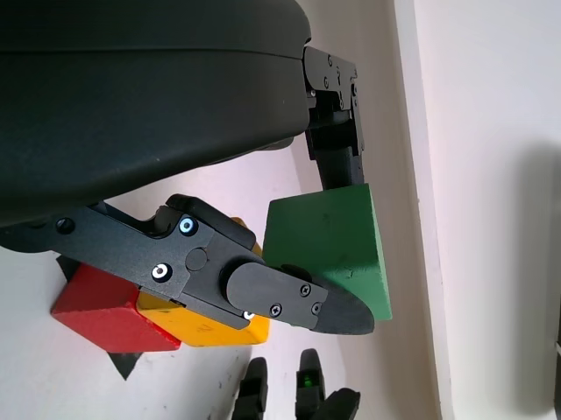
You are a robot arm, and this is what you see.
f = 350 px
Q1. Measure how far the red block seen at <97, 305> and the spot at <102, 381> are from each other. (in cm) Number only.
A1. 5.4

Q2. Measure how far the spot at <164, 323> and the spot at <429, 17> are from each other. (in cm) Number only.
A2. 52.1

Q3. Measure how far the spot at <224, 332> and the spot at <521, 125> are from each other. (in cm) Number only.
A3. 54.1

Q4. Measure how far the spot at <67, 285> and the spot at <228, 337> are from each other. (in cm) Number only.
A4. 8.3

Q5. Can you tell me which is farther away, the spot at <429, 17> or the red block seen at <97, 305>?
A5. spot at <429, 17>

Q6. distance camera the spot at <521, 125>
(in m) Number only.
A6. 0.500

